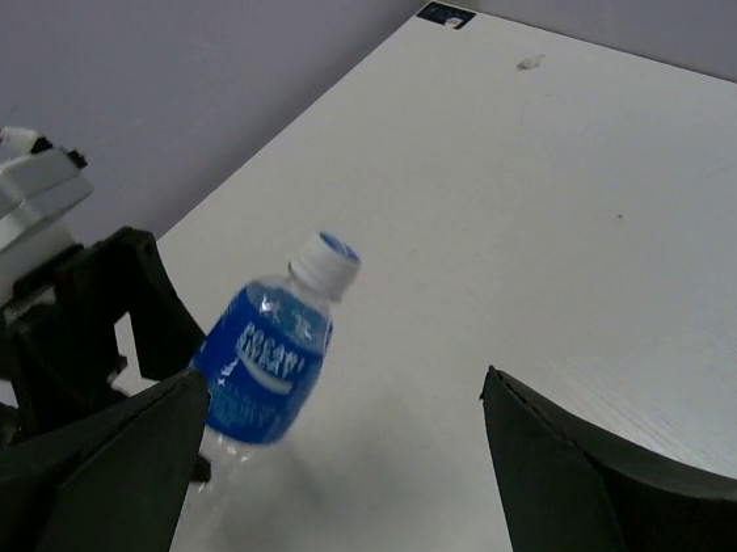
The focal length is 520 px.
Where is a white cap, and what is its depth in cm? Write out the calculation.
Pixel: (324, 265)
Edge pixels: (301, 248), (350, 281)
Apparent size = √((350 − 301)² + (281 − 248)²) = 59 px
Physical size ≈ 2.9 cm
Depth = focal length × physical size ÷ apparent size = 520 × 2.9 ÷ 59 = 25.6 cm
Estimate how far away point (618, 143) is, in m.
0.485
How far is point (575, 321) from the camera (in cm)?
41.5
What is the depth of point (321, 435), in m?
0.469
